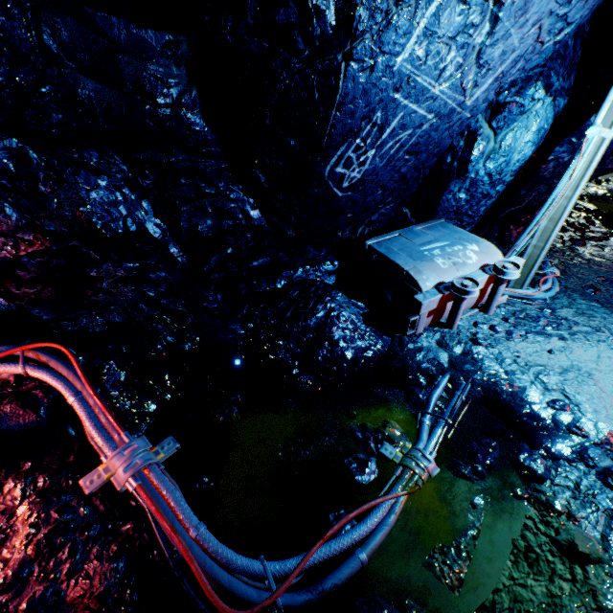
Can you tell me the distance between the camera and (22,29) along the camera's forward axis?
7.25ft

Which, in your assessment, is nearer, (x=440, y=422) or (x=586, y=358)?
(x=440, y=422)

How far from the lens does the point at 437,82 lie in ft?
9.52

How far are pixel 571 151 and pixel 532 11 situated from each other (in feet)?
6.97

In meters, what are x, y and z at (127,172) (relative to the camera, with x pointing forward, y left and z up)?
(3.10, 1.81, 1.35)

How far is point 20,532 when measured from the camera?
5.40ft

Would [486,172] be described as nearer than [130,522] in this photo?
No

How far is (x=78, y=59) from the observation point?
243cm

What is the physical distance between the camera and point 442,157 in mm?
3859

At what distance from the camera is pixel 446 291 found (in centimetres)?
322

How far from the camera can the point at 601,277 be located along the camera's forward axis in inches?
186

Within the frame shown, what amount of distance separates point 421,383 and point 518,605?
1561 mm

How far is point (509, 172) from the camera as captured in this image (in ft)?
12.5

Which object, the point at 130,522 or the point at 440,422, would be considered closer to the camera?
the point at 130,522

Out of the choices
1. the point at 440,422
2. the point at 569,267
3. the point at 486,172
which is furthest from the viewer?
the point at 569,267

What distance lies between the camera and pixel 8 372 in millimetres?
2082

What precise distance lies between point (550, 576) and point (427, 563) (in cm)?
65

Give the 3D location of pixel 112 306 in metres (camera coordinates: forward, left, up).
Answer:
(2.75, 1.74, 0.00)

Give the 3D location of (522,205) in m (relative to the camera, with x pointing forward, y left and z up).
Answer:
(5.14, -3.62, 1.69)

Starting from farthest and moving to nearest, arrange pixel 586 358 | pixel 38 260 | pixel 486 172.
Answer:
1. pixel 486 172
2. pixel 586 358
3. pixel 38 260

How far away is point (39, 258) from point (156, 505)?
7.83 ft

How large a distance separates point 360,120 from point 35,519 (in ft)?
12.4

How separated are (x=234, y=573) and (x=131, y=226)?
309 cm
